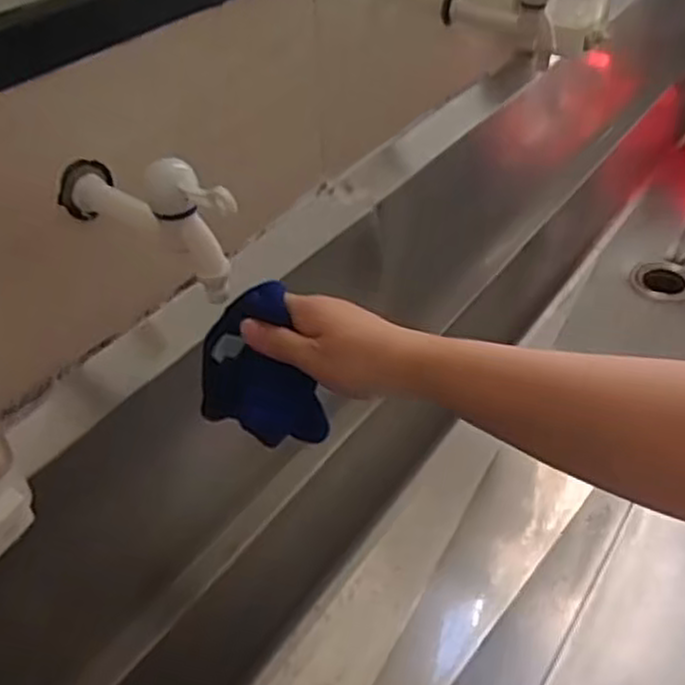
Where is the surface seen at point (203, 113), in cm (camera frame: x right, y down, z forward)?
(-11.0, -18.5, 62.9)

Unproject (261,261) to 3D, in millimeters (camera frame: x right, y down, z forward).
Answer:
(-74, -76, 731)

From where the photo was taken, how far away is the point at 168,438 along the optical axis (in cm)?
76.4

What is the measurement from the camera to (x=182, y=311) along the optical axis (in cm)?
64.6

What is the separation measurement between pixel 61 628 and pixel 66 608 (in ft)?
0.056

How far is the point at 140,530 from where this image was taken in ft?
2.490

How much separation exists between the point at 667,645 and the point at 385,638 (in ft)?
1.172

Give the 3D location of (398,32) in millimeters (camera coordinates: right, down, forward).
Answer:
(63, -339, 834)

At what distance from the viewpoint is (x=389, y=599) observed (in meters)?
0.927

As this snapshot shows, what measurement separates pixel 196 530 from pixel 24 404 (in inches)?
10.83

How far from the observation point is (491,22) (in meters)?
0.832

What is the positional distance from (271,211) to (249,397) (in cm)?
21.3

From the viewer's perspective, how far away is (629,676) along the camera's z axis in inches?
24.36

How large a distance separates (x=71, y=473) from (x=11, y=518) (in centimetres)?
30.4

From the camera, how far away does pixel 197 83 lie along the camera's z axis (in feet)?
2.014

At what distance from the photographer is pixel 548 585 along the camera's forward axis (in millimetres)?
880

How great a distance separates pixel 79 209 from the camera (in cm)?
53.7
